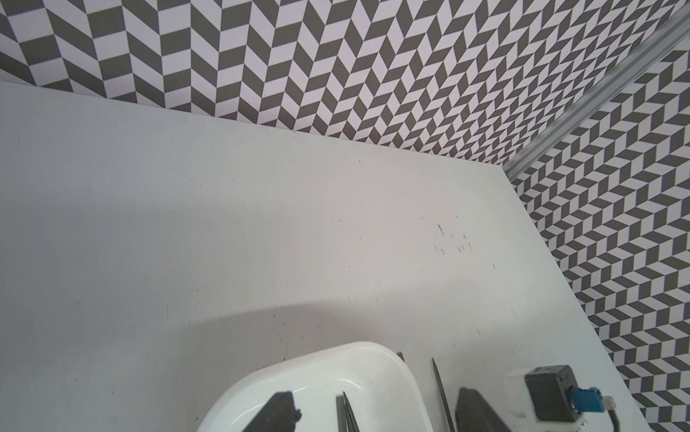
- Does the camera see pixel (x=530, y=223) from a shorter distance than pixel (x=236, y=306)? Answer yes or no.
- No.
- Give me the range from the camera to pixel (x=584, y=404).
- Estimated at 18.3 centimeters.
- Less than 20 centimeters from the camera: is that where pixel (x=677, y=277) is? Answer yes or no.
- No.
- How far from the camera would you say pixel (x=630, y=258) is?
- I'd say 52.0 centimeters.
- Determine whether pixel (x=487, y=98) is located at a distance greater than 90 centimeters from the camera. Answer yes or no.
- No.
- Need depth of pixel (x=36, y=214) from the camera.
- Close to 24.7 centimeters.
